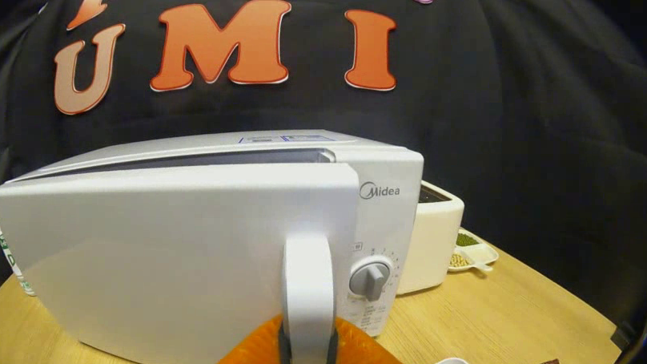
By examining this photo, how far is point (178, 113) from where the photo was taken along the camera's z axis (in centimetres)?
55.2

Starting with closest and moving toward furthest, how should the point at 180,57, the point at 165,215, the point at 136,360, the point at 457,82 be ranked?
1. the point at 165,215
2. the point at 136,360
3. the point at 180,57
4. the point at 457,82

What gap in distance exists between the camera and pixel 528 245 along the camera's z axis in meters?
0.715

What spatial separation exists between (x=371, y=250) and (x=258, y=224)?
0.339ft

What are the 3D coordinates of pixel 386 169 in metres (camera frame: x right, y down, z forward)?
(0.042, -0.010, 0.170)

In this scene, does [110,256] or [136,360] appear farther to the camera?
[136,360]

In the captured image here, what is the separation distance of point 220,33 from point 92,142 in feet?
1.565

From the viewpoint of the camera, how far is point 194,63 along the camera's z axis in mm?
524

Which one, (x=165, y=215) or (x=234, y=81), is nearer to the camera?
(x=165, y=215)

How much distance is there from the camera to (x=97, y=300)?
12.4 cm

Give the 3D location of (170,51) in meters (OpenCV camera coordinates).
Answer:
(-0.366, -0.388, 0.494)

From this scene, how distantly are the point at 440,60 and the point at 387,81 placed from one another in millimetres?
223

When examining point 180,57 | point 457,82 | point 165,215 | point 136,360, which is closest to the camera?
point 165,215

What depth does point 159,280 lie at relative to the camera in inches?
4.84

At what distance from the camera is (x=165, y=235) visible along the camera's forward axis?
0.377 feet

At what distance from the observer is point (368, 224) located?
18.0 centimetres

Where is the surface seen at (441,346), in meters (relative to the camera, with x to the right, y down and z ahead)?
(0.149, 0.219, 0.231)

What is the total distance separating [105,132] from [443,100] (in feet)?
3.145

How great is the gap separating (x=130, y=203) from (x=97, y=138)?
2.181 feet

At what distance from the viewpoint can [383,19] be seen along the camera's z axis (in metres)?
0.594

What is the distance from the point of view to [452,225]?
31.2cm

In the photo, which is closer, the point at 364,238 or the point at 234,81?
the point at 364,238

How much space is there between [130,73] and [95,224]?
0.630 m
